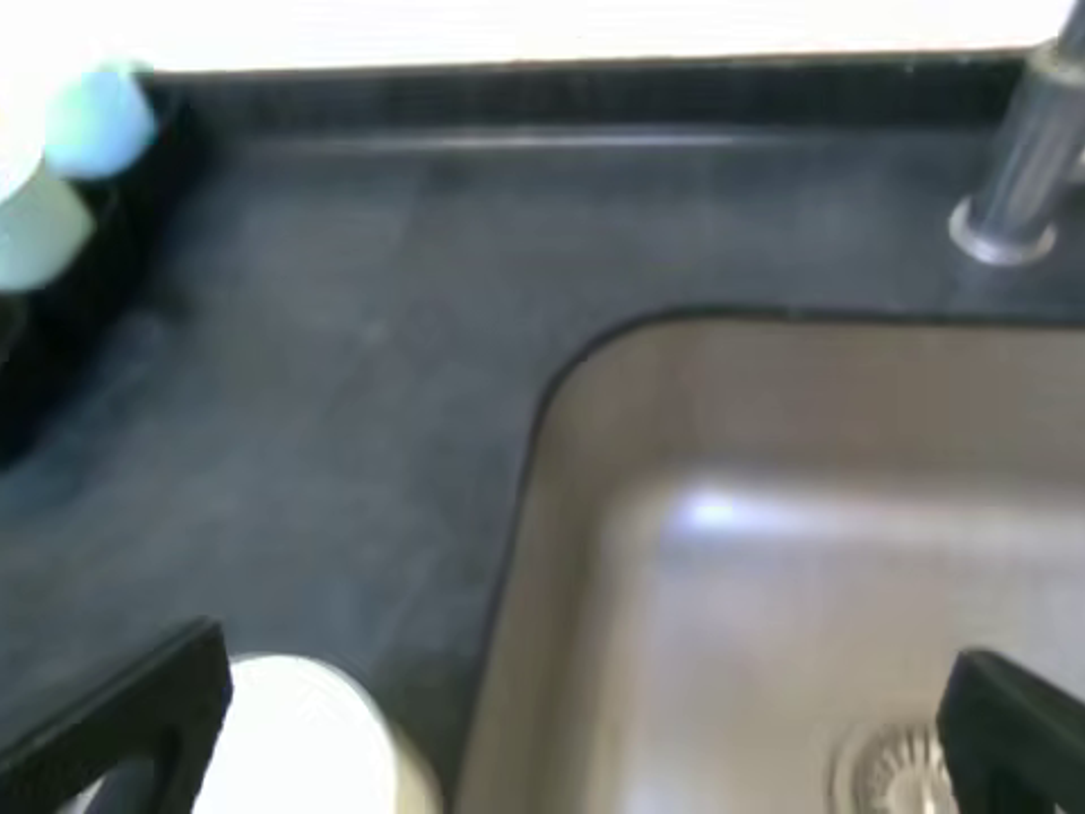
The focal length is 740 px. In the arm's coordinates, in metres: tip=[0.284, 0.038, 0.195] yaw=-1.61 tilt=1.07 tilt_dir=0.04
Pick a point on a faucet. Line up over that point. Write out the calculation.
Faucet: pixel (1077, 139)
Going straight down, the gripper lands at: (655, 792)
Error right in the picture ≈ 0.190 m
Error up in the picture ≈ 0.246 m
Picture right, in the arm's axes = (cos(yaw), sin(yaw)) = (cos(-1.61), sin(-1.61)) = (-0.039, -0.999)
Picture up, in the arm's axes = (-sin(yaw), cos(yaw)) = (0.999, -0.039)
Move = error right × picture right + error up × picture up = 0.190 × (-0.039, -0.999) + 0.246 × (0.999, -0.039) = (0.238, -0.199) m
Goal = tip + move = (0.284, 0.038) + (0.238, -0.199) = (0.522, -0.161) m
Length of the move = √(0.238² + (-0.199)²) = 0.310 m
Already lined up (within 0.02 m)? 0.310 ≥ 0.02, so no
